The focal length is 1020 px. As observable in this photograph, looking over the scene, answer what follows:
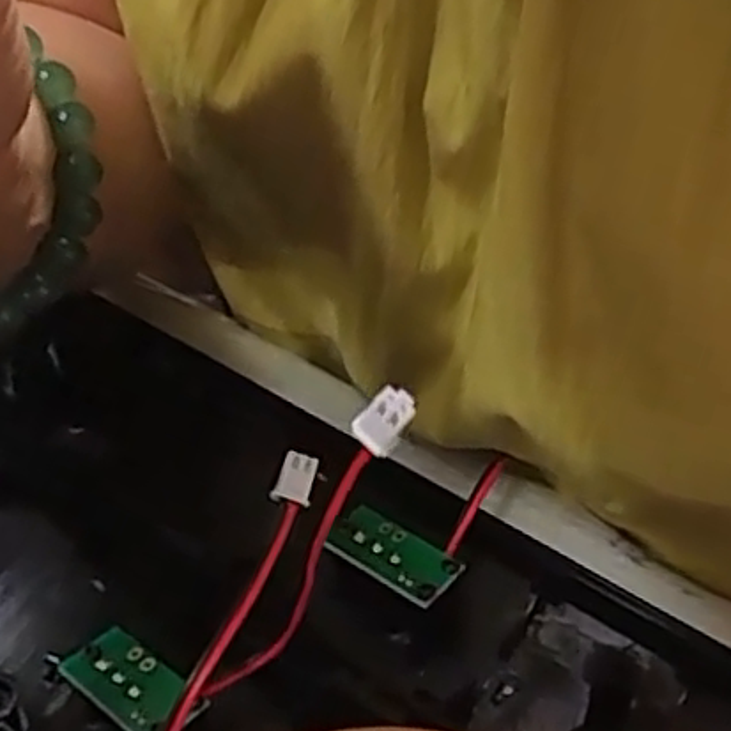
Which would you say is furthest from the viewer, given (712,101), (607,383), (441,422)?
(441,422)

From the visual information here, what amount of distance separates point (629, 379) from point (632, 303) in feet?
0.06

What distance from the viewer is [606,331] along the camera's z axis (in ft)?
0.62

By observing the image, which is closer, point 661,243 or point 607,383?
point 661,243

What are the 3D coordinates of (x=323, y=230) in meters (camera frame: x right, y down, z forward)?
(-0.010, -0.031, 0.238)

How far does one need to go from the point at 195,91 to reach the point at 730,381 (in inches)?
4.80

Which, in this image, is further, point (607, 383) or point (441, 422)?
point (441, 422)

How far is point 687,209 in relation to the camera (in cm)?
16.3

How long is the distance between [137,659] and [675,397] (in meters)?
0.12

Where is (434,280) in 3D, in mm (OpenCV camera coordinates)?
(15, -19, 222)

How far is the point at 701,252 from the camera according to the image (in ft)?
0.55

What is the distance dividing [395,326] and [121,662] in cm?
9.3

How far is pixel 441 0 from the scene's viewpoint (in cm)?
18.6

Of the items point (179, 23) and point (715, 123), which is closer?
point (715, 123)

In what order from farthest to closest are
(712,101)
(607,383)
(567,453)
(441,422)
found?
(441,422), (567,453), (607,383), (712,101)

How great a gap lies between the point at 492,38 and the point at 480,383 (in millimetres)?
74

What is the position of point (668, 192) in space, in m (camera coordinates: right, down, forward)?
(0.050, -0.028, 0.164)

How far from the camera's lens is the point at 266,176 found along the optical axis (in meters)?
0.23

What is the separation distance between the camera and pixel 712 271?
0.549 ft

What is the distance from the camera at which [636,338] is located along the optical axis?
0.18 meters

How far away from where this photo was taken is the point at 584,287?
0.605 feet

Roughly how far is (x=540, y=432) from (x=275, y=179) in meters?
0.08

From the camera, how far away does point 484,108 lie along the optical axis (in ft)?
0.62
